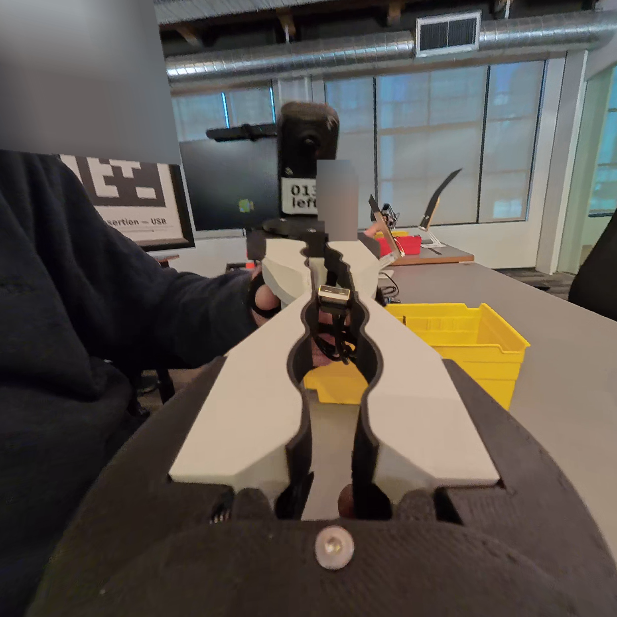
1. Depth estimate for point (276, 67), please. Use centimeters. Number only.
415.2
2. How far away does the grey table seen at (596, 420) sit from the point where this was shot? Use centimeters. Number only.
37.3
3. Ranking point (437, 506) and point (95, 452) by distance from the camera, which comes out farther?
point (95, 452)
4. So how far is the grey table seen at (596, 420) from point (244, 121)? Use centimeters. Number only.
543.3
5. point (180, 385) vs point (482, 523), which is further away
point (180, 385)
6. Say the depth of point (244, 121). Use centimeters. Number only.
486.7
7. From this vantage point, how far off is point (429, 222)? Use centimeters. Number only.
225.6
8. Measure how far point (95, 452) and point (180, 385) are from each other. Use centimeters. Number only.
113.7
